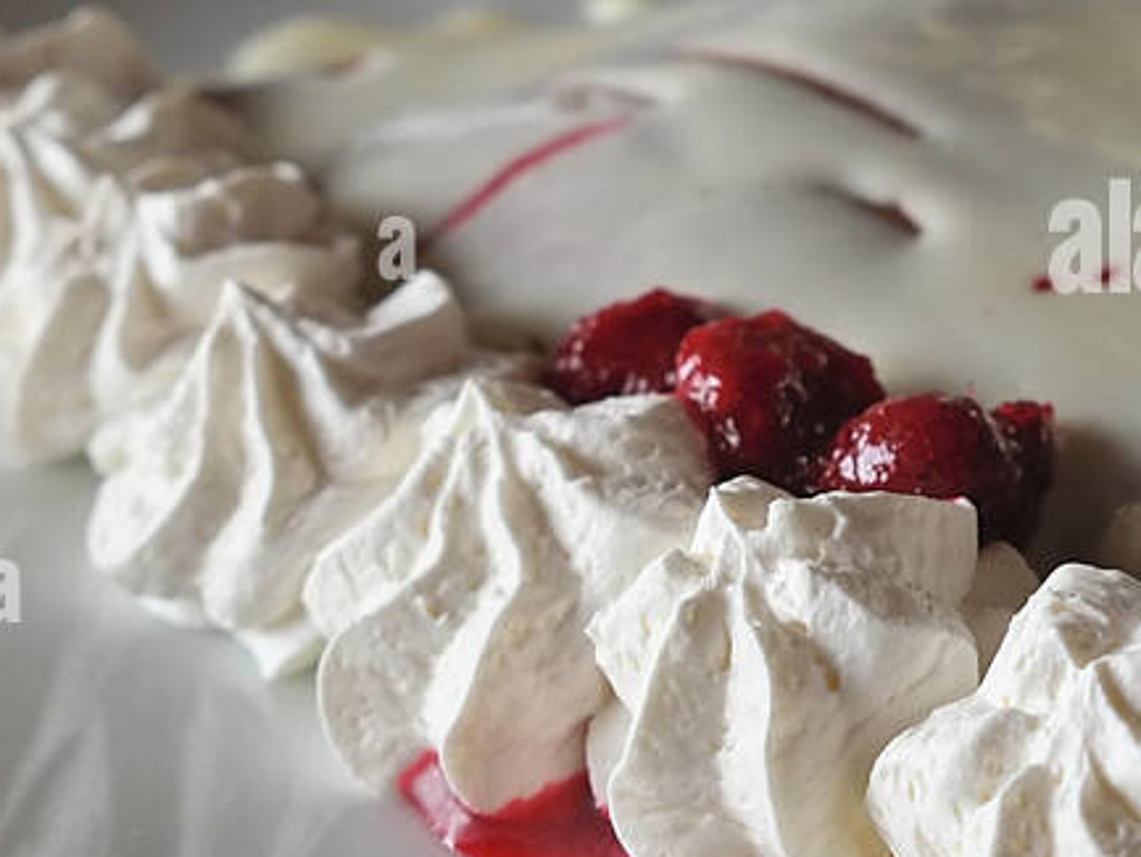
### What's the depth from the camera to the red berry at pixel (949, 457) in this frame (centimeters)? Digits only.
39.3

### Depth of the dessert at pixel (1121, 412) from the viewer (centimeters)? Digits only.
40.6

